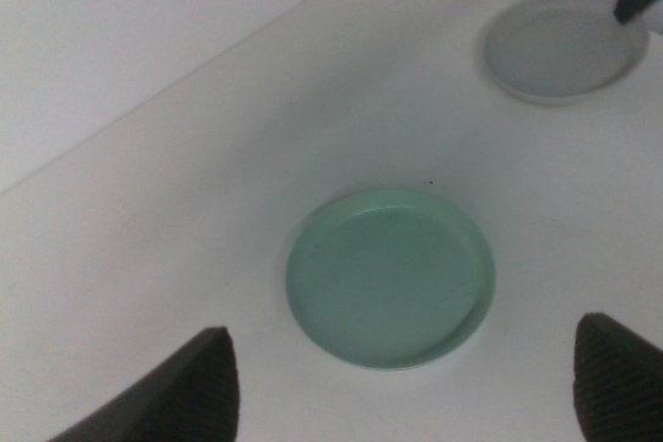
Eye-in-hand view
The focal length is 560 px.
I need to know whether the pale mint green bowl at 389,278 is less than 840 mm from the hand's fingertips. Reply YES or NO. YES.
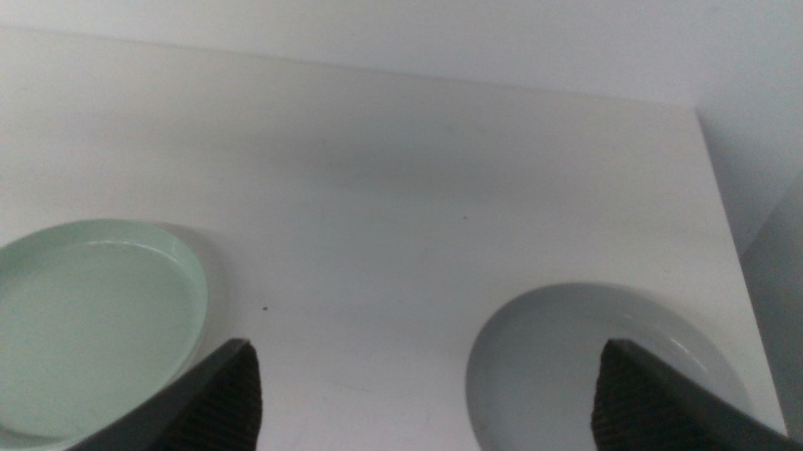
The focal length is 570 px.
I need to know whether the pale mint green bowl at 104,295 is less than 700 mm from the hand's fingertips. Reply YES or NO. YES.
